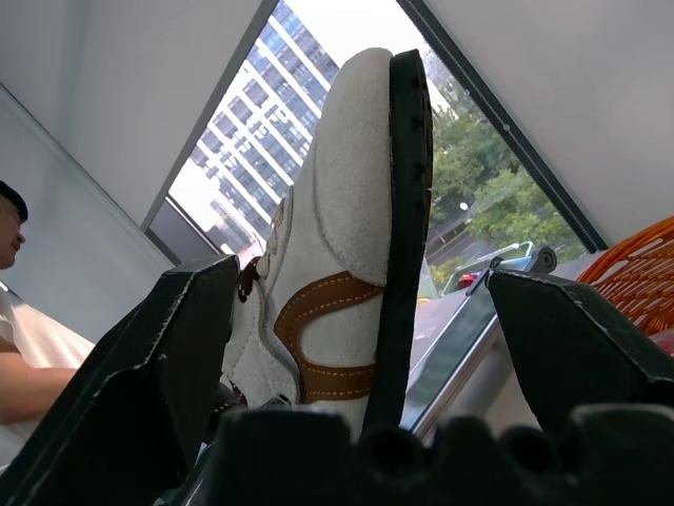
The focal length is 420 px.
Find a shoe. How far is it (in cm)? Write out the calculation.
Position in the image: (321, 337)
Endpoints: (310, 402), (368, 50)
Size in pixels = sqrt((368 - 310)^2 + (402 - 50)^2) = 357 px
Physical size ≈ 11.1 cm
Depth = focal length * physical size / size in pixels = 420 * 11.1 / 357 = 13.1 cm
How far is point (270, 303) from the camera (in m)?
0.132
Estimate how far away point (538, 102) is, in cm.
80.8
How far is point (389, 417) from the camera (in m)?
0.119
